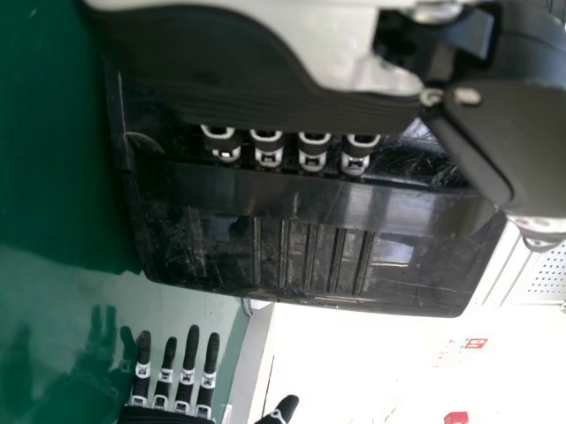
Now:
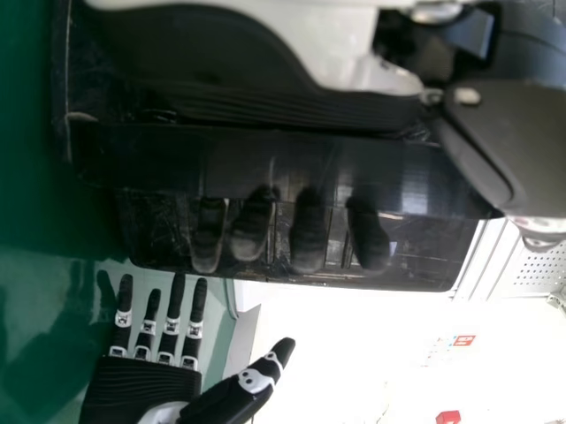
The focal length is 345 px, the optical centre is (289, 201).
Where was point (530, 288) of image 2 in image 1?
[544, 295]
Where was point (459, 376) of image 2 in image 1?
[470, 376]
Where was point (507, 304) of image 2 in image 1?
[520, 310]
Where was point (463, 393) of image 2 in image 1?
[473, 393]
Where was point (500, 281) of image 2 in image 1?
[514, 289]
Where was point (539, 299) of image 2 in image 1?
[553, 306]
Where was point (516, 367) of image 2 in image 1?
[527, 368]
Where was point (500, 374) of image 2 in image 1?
[511, 375]
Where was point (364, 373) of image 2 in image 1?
[377, 371]
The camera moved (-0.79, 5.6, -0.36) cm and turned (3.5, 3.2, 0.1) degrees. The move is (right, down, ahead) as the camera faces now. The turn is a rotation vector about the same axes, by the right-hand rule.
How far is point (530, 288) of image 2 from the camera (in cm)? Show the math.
Match in image 1: (544, 295)
Lens distortion: too large to triangulate
Depth by eye ≈ 67.2 cm
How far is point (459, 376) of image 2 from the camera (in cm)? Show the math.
Match in image 1: (470, 376)
Lens distortion: too large to triangulate
Depth by eye ≈ 83.2 cm
